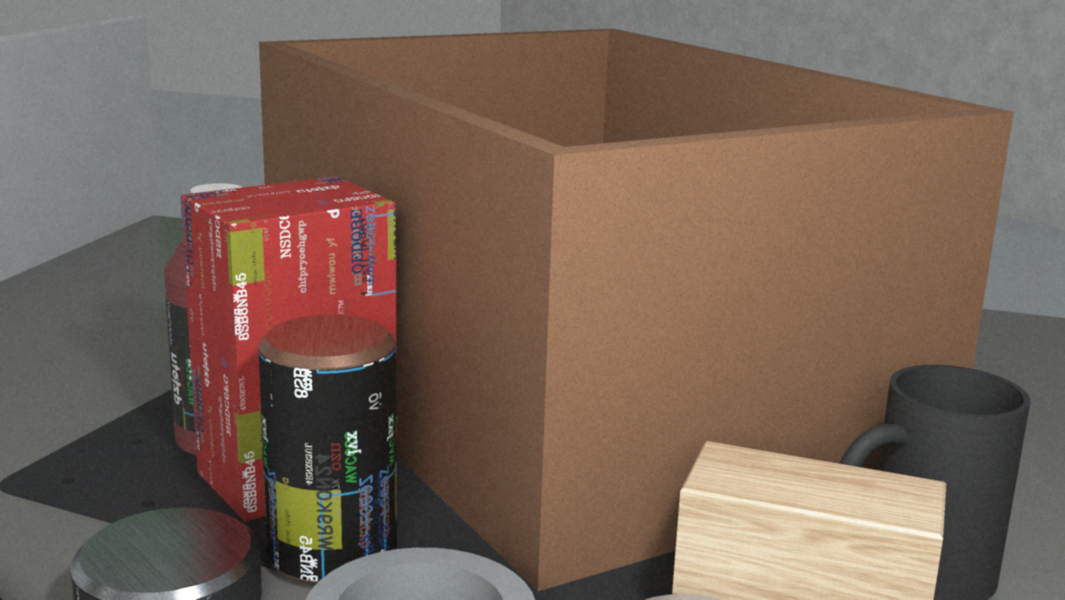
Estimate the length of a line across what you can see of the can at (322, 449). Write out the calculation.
Actual size ≈ 6.4 cm
Edges: (262, 449), (395, 449)
Apparent size = 395 - 262 = 133 px
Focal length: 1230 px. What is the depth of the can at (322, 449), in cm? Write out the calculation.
Distance = focal length * actual size / apparent size = 1230 * 6.4 / 133 = 59.2 cm
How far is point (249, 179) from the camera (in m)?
4.196
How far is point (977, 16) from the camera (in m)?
3.983
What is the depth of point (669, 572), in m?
0.631
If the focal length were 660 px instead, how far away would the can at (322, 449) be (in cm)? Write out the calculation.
Distance = focal length * actual size / apparent size = 660 * 6.4 / 133 = 31.8 cm
